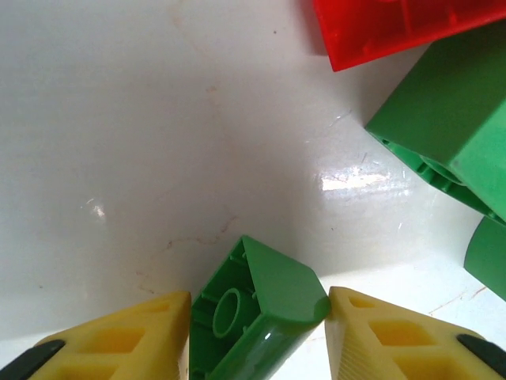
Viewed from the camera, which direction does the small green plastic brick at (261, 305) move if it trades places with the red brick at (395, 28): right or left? Right.
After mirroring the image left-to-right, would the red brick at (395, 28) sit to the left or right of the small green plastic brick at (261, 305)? Left.
